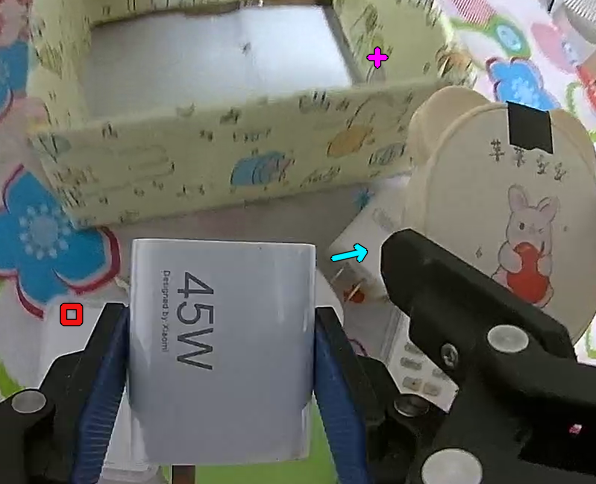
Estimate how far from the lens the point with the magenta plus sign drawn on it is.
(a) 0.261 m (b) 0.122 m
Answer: (a) 0.261 m
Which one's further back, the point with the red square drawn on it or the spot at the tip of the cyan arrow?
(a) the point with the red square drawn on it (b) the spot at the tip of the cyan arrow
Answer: (b) the spot at the tip of the cyan arrow
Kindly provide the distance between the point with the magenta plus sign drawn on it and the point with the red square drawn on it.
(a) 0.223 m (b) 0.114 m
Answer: (a) 0.223 m
